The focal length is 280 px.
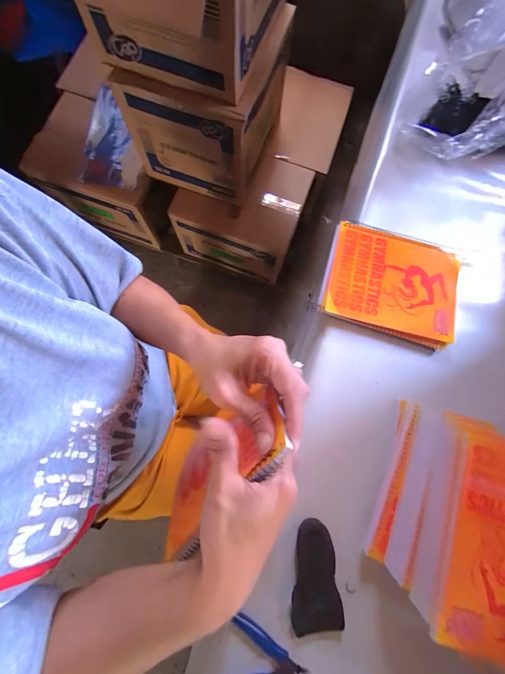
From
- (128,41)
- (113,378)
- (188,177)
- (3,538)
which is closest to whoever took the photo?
(3,538)

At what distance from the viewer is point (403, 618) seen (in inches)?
13.61

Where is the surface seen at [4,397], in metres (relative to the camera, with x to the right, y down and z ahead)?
(-0.162, 0.039, 0.183)

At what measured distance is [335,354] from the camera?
406 millimetres

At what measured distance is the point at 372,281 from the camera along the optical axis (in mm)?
404

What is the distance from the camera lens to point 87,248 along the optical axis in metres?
0.275

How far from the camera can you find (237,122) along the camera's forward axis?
61.0cm

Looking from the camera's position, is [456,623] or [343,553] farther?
[343,553]

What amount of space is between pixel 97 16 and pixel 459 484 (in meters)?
0.981

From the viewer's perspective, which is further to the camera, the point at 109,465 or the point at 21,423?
the point at 109,465

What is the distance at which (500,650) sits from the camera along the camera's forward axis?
0.878 feet

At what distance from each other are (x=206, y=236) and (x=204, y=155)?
258mm

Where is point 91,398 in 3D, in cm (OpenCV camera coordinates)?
(-13.6, 5.2, 23.7)

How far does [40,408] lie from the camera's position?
0.672 ft

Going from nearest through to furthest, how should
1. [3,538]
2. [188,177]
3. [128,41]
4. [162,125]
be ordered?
1. [3,538]
2. [128,41]
3. [162,125]
4. [188,177]

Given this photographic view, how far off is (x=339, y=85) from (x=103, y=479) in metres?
1.347

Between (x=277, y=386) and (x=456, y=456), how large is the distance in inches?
10.05

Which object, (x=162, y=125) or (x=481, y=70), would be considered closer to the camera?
(x=481, y=70)

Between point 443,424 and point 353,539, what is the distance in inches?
7.04

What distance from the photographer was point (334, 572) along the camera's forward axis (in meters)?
0.336

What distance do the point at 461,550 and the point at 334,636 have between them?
7.37 inches

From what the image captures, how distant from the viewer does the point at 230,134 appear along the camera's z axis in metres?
0.640

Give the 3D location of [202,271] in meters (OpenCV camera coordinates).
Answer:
(-0.213, -0.287, 1.185)
